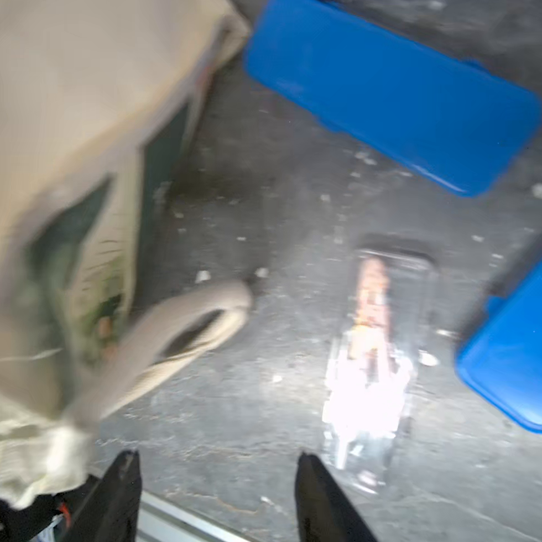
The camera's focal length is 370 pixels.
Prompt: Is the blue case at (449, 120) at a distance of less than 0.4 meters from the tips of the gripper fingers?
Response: Yes.

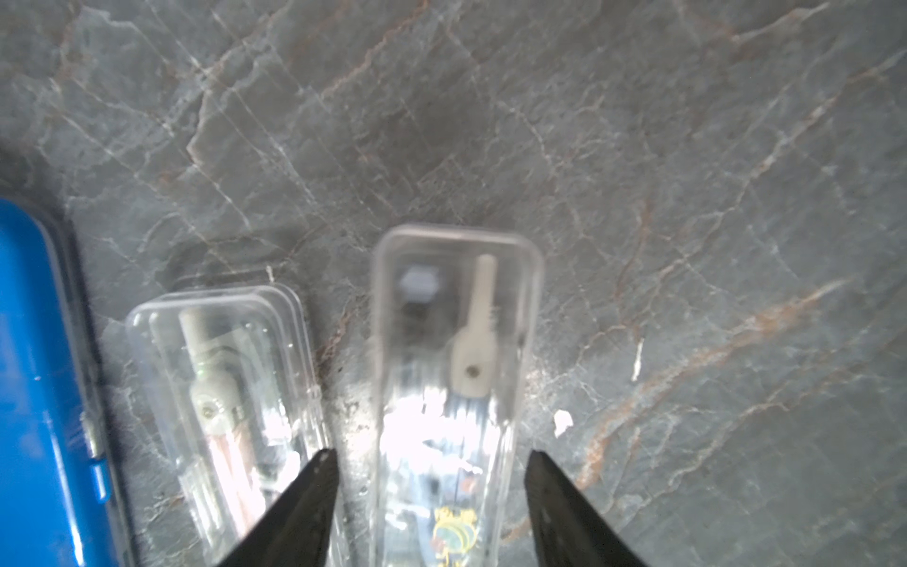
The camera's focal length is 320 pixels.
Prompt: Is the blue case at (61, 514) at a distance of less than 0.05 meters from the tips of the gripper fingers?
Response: No.

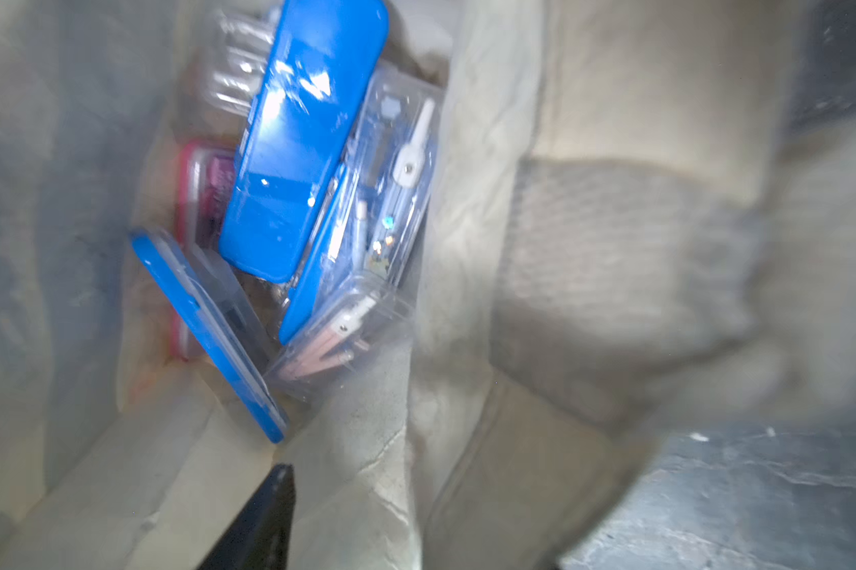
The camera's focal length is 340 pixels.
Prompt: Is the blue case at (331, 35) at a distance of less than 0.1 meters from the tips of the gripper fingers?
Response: No.

